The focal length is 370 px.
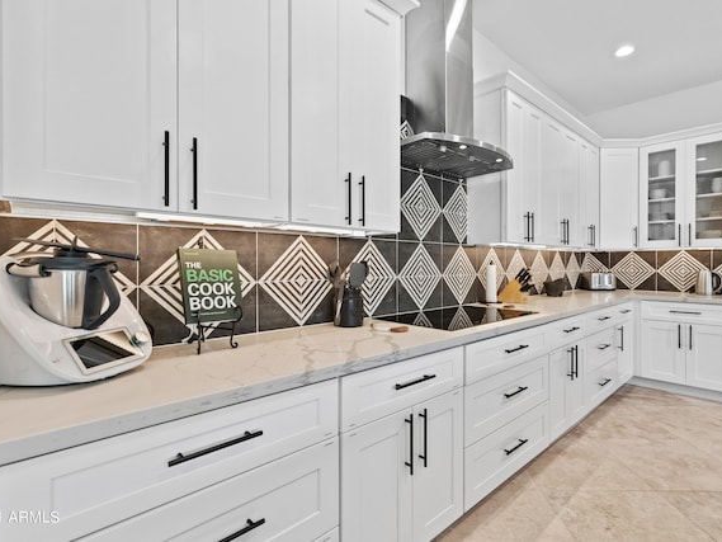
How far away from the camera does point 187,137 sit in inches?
46.5

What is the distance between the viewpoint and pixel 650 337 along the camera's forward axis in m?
3.43

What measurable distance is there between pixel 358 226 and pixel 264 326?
2.05 ft

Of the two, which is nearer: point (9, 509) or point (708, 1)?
point (9, 509)

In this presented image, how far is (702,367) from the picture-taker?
317 cm

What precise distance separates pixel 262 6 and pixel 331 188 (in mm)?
680

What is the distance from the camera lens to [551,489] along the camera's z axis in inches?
77.1

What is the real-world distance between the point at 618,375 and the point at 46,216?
399 centimetres

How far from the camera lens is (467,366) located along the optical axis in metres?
1.62

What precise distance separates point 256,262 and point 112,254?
687 mm

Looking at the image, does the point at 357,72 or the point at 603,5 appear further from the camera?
the point at 603,5

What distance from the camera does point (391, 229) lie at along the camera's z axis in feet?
5.97

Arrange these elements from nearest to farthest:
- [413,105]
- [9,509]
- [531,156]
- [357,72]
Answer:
[9,509], [357,72], [413,105], [531,156]

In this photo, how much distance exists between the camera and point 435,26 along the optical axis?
2.20m

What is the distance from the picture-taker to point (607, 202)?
12.6ft

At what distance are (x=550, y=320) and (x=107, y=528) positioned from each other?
2179mm

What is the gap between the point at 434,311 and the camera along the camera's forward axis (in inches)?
96.5

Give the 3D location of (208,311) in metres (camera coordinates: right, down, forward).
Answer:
(-0.55, 0.15, 1.37)

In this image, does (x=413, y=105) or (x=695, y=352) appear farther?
(x=695, y=352)

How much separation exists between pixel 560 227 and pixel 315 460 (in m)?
2.94

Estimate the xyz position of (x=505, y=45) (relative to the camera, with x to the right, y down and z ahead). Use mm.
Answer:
(1206, -1877, 3039)

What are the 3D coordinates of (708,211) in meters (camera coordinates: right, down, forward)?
(3.30, -0.57, 3.40)

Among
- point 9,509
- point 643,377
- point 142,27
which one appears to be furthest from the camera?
point 643,377
